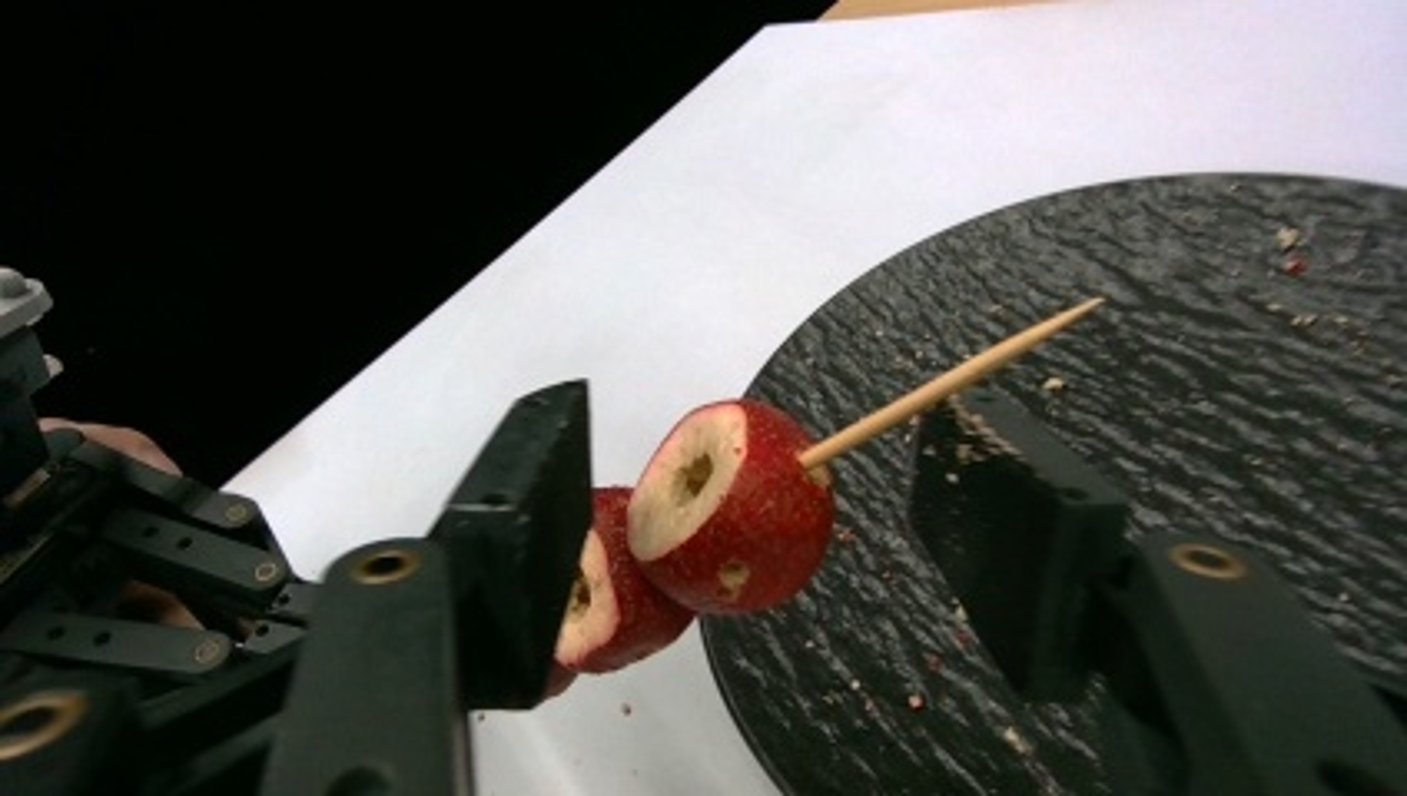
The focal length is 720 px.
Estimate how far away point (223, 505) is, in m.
0.188
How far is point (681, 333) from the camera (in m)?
0.330
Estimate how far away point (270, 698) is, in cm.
6.2
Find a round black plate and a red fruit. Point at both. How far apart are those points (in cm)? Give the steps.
Round black plate: pixel (1229, 406), depth ≈ 17.4 cm
Red fruit: pixel (731, 505), depth ≈ 8.6 cm
Offset in the image plane ≈ 12.5 cm
Depth offset = 17.4 - 8.6 = 8.8 cm
Total distance = √(offset in the image plane² + depth offset²) = √(12.5² + 8.8²) = 15.3 cm
